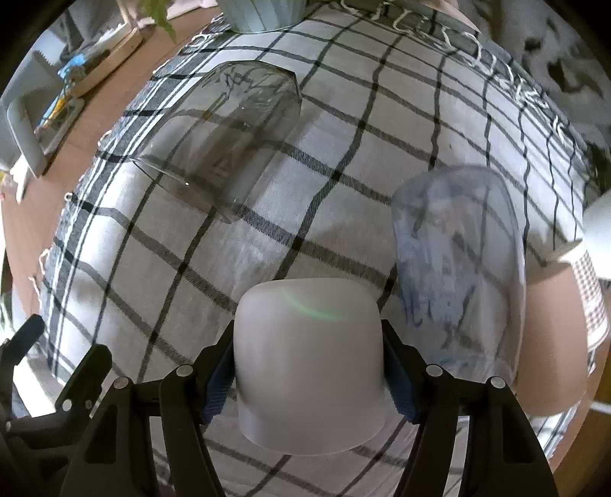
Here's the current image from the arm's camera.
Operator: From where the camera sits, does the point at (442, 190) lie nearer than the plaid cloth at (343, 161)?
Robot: yes
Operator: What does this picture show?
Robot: A black gripper holds a smooth white object over a table covered with a checked cloth, with clear containers and other items around it.
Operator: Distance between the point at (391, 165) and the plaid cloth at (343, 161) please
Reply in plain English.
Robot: From the point at (391, 165) to the plaid cloth at (343, 161) it is 0.034 m.
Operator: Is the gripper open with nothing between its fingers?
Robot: No, it's holding something.
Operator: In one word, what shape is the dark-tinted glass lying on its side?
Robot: Cylindrical
